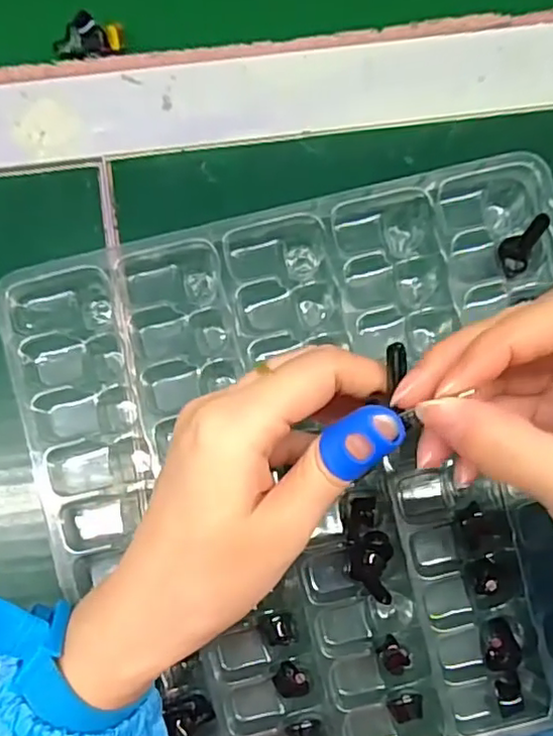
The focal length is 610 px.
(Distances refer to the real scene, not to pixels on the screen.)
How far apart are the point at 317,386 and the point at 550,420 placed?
0.268 feet

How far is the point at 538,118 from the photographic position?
0.338 meters

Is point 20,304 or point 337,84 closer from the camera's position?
point 20,304

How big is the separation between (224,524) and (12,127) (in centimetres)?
24.3

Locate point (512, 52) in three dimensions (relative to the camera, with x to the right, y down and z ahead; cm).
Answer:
(11.4, -14.2, 34.0)

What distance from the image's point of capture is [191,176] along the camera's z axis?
328mm

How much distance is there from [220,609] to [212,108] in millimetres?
248

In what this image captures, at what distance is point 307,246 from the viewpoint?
314 millimetres

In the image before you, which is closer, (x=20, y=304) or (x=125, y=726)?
(x=125, y=726)

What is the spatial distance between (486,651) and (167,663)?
154 millimetres

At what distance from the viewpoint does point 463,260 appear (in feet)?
0.987

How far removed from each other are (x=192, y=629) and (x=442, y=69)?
0.291m

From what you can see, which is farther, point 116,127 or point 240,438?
point 116,127

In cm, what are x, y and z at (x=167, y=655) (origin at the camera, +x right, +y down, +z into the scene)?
(-3.6, 9.6, 18.5)

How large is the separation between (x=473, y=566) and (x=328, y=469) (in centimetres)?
11.4

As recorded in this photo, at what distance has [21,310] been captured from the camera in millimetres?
284

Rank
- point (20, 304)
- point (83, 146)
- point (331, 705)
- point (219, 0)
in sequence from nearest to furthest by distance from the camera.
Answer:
1. point (331, 705)
2. point (20, 304)
3. point (83, 146)
4. point (219, 0)

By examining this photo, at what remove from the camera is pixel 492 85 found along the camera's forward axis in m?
0.337

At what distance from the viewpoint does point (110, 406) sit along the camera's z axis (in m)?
0.293

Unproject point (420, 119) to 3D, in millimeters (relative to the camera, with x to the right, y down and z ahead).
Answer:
(70, -112, 336)

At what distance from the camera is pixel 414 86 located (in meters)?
0.339

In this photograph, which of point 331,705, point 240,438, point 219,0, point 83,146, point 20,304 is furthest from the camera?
point 219,0

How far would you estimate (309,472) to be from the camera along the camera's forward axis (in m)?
0.197
